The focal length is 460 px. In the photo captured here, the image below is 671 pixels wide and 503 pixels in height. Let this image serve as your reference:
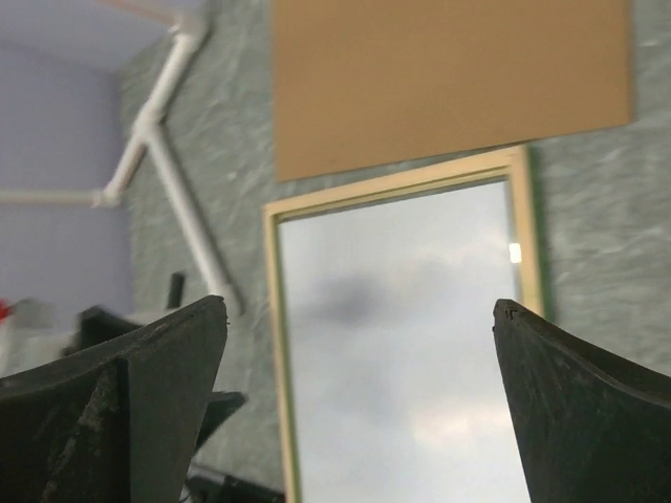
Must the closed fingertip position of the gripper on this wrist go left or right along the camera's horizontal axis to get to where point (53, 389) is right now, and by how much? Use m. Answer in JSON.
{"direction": "left", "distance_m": 0.053}

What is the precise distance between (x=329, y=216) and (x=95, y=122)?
601 mm

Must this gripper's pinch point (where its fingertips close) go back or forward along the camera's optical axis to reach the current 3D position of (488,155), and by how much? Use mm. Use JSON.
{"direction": "forward", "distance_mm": 239}

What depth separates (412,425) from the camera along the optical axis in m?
0.468

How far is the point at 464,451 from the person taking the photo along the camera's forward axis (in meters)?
0.427

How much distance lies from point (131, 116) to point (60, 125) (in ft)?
0.393

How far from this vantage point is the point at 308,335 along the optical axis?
0.564 m

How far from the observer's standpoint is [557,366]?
9.3 centimetres

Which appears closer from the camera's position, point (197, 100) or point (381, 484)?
point (381, 484)

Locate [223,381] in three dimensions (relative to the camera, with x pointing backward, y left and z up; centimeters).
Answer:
(-69.0, 16.4, -19.3)

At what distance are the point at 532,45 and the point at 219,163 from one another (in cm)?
45.7

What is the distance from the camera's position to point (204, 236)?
69.4 cm

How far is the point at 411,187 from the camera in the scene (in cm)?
45.0

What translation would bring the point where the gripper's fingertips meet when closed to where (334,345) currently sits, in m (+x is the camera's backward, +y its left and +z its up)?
(-0.388, 0.007, -0.092)

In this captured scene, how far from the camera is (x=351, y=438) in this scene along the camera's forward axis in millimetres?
524

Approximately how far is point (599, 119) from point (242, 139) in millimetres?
454

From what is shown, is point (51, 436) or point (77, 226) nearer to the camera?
point (51, 436)

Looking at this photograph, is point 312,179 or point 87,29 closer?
point 312,179

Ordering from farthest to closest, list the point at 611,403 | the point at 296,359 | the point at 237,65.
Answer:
1. the point at 237,65
2. the point at 296,359
3. the point at 611,403

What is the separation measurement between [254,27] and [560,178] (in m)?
0.459

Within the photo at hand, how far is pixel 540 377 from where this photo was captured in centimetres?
10.3

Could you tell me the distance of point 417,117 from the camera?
0.449m

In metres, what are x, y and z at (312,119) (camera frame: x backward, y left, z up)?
(-0.548, 0.026, 0.157)

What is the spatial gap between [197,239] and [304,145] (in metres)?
0.234

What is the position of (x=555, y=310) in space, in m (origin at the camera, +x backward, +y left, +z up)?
(-0.370, -0.186, -0.050)

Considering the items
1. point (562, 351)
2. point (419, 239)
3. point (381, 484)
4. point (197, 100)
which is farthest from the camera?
point (197, 100)

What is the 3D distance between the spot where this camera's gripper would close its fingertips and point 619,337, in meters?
0.290
